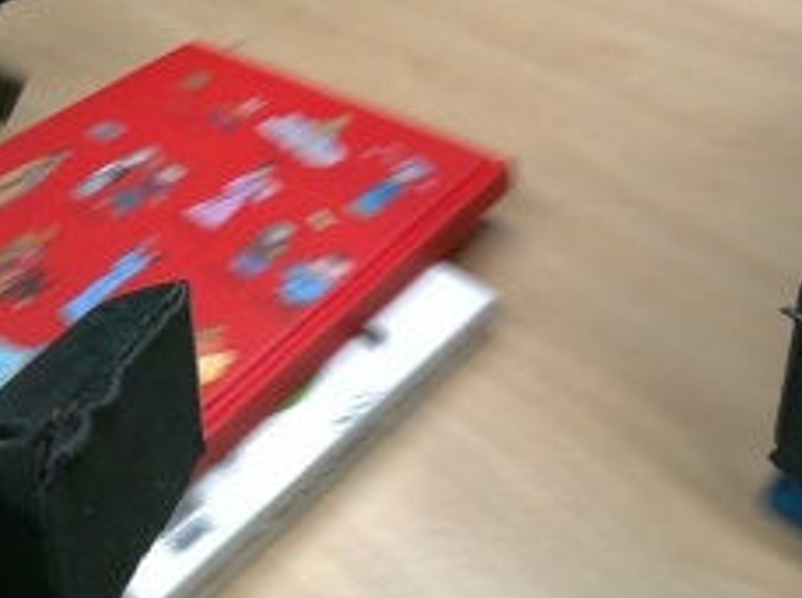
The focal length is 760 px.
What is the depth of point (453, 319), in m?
0.227
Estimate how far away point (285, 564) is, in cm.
19.3
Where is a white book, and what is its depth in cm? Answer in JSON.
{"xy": [334, 414], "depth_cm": 20.5}
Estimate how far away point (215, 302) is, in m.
0.222
